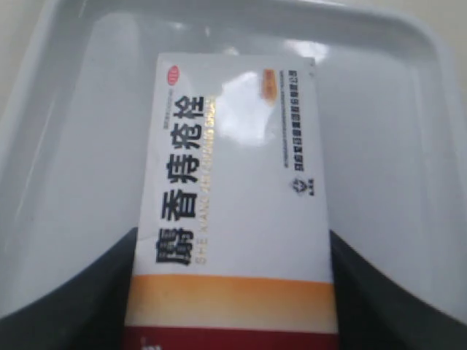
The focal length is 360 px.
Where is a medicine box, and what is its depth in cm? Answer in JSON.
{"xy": [233, 189], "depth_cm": 9.9}
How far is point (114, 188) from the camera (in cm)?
14.3
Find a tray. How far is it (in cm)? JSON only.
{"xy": [408, 146], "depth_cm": 16.6}
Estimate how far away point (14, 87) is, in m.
0.14
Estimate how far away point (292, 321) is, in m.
0.09
